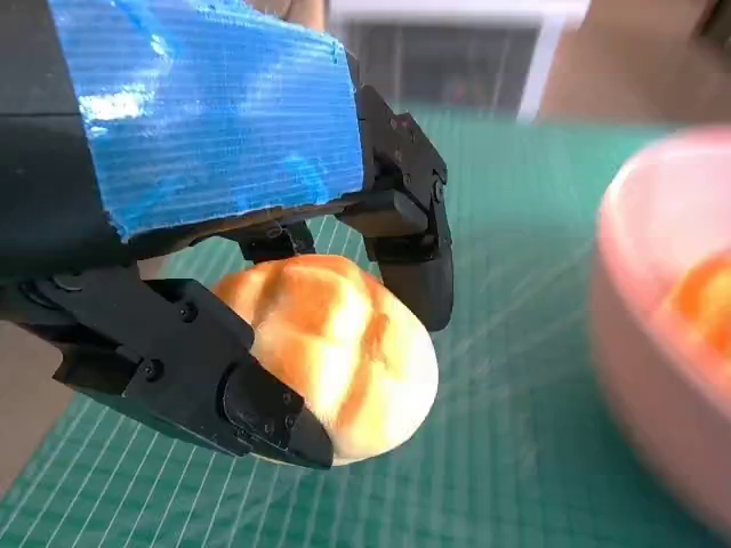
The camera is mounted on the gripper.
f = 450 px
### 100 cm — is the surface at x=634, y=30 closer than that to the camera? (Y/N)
N

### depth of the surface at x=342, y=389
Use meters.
0.120 m

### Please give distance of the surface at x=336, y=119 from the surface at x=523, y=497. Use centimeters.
17.3 cm

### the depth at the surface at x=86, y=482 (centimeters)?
18.4 cm

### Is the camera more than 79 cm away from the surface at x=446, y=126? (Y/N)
N

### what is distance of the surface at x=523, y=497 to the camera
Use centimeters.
18.4 cm

